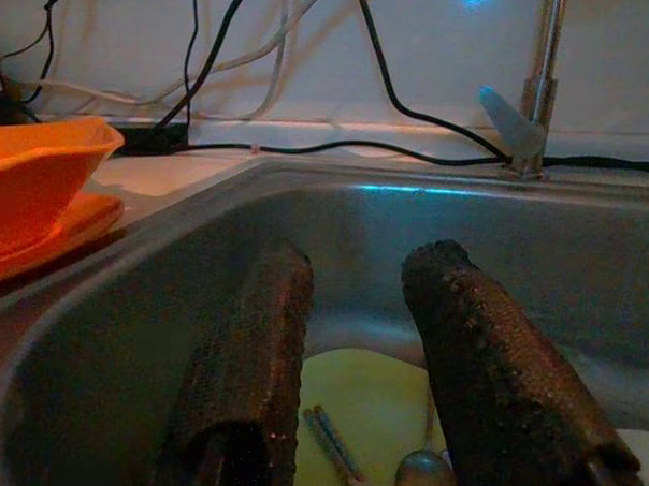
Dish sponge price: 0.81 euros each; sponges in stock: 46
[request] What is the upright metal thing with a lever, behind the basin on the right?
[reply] It is a tap.
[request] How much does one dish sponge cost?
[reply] One dish sponge costs 0.81 euros.
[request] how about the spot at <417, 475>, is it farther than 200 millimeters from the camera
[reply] Yes.
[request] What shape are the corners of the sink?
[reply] Rounded
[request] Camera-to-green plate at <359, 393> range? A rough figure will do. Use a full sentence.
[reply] The depth of the green plate at <359, 393> is 371 millimeters.
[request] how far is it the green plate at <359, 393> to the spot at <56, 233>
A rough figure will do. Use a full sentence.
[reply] The vector from the green plate at <359, 393> to the spot at <56, 233> has a length of 260 millimeters.
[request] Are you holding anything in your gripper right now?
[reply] No, there is nothing between my gripper's fingers.
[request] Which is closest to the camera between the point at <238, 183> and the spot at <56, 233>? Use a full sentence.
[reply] Out of the point at <238, 183> and the spot at <56, 233>, closest to the camera is the spot at <56, 233>.
